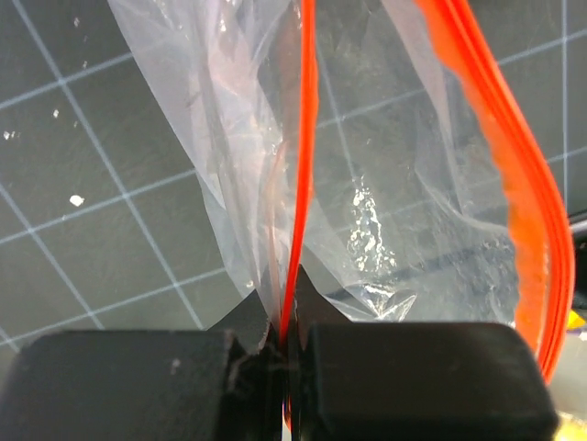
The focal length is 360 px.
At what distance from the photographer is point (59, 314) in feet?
1.300

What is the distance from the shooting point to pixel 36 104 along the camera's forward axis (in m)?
0.307

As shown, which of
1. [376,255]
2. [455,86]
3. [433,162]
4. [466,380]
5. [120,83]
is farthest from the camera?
[376,255]

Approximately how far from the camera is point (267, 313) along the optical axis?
0.097m

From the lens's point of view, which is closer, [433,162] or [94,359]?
[94,359]

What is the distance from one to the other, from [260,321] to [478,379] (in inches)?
2.48

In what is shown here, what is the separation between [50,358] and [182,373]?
0.046 ft

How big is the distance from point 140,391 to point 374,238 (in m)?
0.365

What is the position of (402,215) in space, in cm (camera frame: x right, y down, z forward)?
(11.4, -0.8, 38.0)

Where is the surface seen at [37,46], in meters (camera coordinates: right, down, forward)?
(-0.209, -0.143, 0.289)

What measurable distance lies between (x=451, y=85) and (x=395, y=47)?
63 mm

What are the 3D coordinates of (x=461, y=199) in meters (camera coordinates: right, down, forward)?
(0.173, -0.024, 0.371)

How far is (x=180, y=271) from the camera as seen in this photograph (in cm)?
38.4

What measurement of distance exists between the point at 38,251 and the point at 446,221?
16.62 inches

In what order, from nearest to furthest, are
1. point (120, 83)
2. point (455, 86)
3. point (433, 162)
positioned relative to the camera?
point (120, 83), point (455, 86), point (433, 162)

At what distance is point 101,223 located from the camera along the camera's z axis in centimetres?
35.6

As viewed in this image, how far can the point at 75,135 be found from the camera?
1.049 feet

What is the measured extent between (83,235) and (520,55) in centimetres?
44.6

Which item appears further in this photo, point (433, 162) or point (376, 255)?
point (376, 255)

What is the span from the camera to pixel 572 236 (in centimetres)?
38.2

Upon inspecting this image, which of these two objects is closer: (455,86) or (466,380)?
(466,380)

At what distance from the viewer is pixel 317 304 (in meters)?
0.103

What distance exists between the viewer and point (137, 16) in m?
0.285
